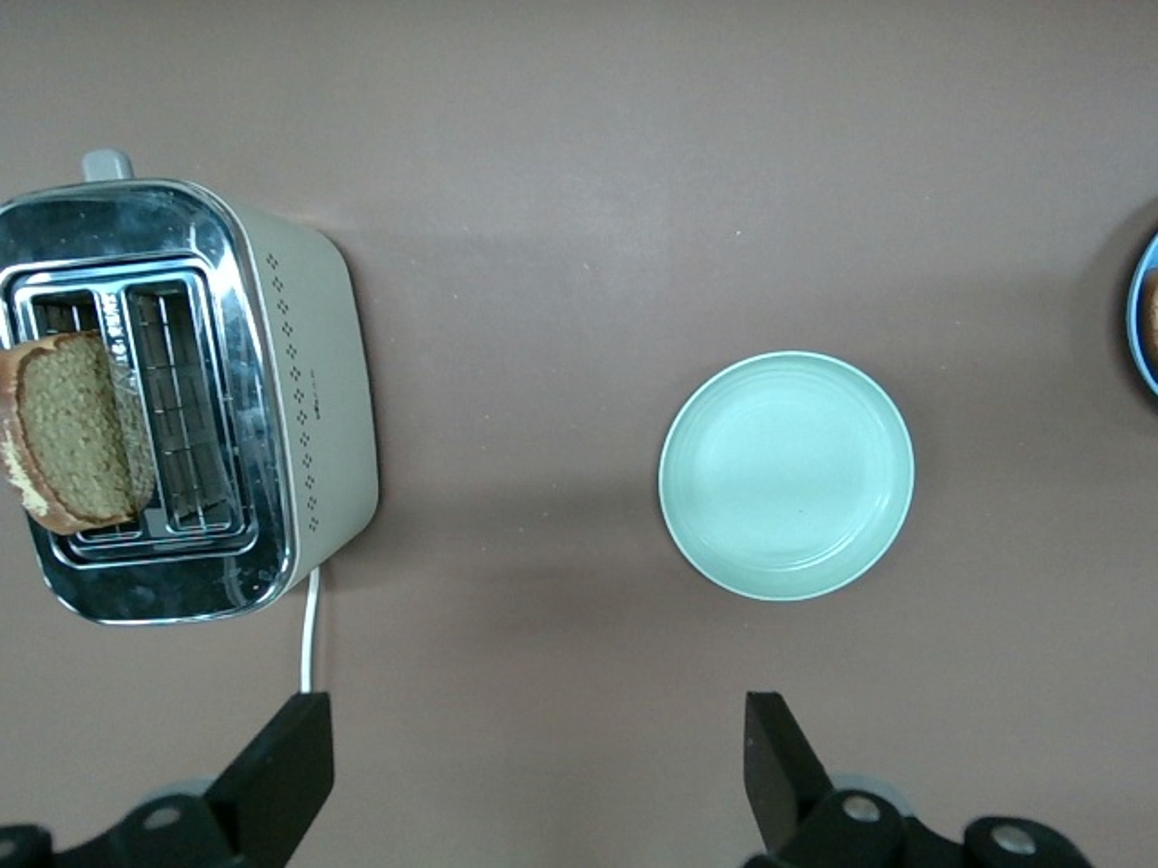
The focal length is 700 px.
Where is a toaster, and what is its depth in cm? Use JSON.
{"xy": [219, 302], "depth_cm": 37.5}
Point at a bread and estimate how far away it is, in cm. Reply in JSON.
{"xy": [75, 443], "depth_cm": 36.6}
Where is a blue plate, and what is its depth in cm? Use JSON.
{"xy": [786, 465], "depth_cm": 56.1}
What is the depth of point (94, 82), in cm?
53.1
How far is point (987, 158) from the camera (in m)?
0.529
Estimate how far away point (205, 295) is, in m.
0.374
